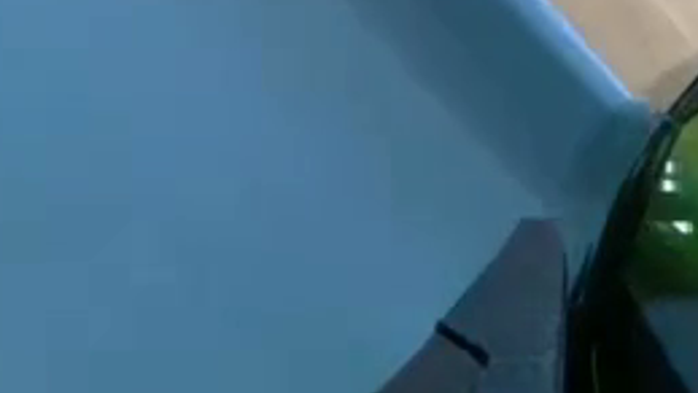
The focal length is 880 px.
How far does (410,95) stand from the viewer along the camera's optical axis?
0.26 m

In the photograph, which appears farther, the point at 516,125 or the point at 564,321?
the point at 516,125

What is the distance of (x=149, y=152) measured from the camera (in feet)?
0.85

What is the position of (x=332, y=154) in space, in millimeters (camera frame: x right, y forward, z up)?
(-4, 259, 12)

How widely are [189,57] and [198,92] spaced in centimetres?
1.0

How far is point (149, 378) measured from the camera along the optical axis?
26.2 centimetres

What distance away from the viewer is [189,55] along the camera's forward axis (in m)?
0.26

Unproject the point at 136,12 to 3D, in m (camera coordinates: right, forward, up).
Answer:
(-0.060, 0.258, 0.053)

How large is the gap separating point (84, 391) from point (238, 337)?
43 mm

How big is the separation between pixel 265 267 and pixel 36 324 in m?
0.06

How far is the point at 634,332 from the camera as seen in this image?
0.08m

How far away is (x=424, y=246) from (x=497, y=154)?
0.03m

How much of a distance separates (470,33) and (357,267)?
76mm

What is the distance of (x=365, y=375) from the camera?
262 mm

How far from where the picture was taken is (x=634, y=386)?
0.08m

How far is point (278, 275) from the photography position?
0.855ft

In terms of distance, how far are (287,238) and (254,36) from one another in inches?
2.32

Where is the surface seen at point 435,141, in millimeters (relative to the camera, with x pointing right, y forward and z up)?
(26, 258, 16)

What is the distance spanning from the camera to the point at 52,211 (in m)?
0.26

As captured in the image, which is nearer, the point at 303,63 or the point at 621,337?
the point at 621,337
